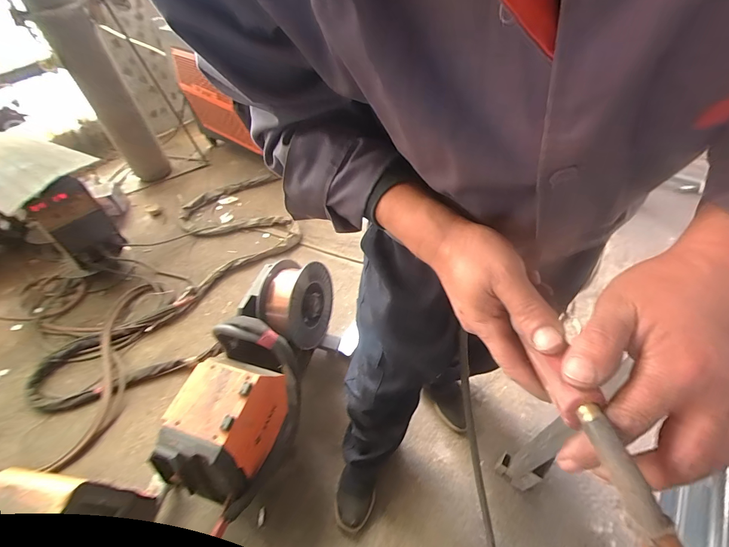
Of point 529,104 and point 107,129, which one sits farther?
point 107,129

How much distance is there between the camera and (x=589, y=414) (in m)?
0.190

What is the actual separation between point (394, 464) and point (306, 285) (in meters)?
0.598

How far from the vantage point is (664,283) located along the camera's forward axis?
20.3cm

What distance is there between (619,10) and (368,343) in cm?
57.4

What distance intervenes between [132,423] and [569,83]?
4.807 ft

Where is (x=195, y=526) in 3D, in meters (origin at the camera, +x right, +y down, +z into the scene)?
(-0.514, 0.770, 1.040)

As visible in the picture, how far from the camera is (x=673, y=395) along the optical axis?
7.18 inches

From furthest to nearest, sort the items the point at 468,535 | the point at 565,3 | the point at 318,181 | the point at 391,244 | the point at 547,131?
the point at 468,535, the point at 391,244, the point at 318,181, the point at 547,131, the point at 565,3

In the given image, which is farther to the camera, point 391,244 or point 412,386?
point 412,386

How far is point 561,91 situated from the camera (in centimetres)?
16.8

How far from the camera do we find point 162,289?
59.37 inches

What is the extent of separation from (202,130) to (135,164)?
50.6cm

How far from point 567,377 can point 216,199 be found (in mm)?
2054

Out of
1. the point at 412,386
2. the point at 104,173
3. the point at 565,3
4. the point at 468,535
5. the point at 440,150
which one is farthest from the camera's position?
the point at 104,173

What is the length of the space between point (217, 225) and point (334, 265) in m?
0.735

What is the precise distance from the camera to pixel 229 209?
188.1cm

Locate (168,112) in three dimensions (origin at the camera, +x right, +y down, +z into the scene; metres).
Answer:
(-1.296, -1.067, 2.262)

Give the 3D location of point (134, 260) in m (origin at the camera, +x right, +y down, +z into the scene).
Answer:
(-1.065, -0.060, 1.583)

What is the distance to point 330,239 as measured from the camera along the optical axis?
1610mm

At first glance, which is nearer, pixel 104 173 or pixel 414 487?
pixel 414 487

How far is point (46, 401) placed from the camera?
1189 mm

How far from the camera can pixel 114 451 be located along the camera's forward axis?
110.6cm
